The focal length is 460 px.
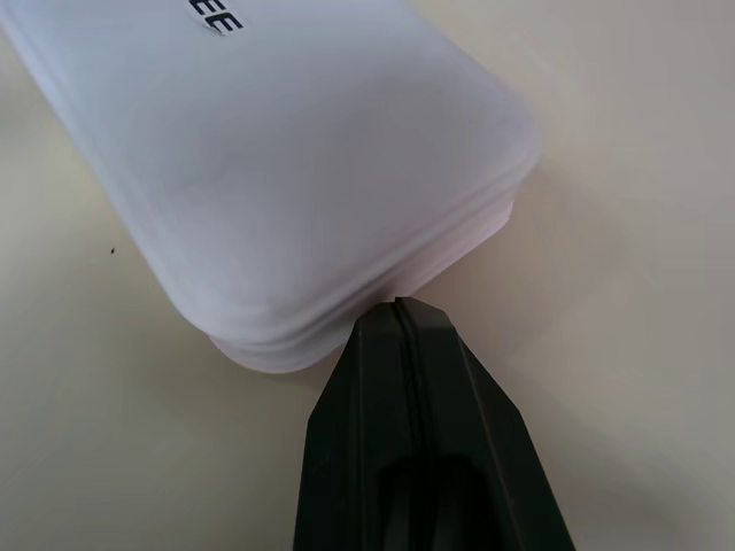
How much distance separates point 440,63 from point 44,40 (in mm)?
99

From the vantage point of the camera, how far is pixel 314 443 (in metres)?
0.062

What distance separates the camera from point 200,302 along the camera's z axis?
0.248ft

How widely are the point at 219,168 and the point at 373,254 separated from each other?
3.5cm

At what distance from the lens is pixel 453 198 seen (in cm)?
8.5

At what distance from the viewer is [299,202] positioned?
8.3 cm

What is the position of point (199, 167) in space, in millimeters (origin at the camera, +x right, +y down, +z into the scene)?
(-32, -21, 88)

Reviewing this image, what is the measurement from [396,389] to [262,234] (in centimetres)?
3.6

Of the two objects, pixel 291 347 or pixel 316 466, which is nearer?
pixel 316 466

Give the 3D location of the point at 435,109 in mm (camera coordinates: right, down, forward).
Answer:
(16, -35, 96)

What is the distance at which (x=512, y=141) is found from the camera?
92 millimetres

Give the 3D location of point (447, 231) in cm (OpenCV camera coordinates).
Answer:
(1.6, -0.8, 8.7)

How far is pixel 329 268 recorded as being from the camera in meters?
0.077

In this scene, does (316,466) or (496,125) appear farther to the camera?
(496,125)

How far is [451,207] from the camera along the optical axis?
0.278 feet

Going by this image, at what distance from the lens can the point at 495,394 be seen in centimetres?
6.6

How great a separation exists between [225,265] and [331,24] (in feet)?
0.229

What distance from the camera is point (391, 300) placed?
0.298ft

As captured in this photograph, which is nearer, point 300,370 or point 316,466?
point 316,466

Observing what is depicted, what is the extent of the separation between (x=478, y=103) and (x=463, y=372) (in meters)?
0.060
